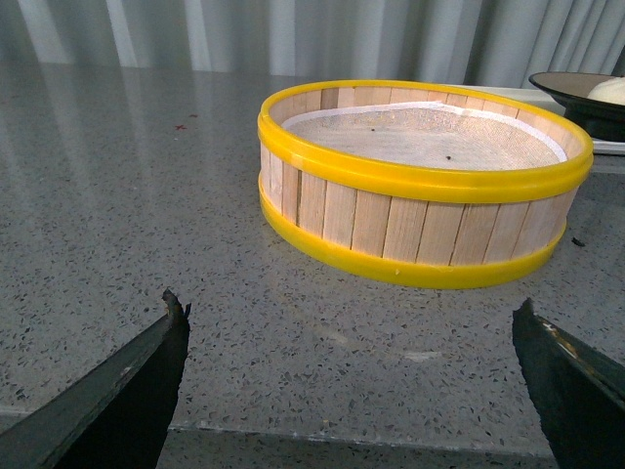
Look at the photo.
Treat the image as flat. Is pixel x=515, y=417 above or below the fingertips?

below

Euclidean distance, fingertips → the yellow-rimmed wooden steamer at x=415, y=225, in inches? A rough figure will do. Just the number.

4

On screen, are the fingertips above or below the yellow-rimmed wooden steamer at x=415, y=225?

below

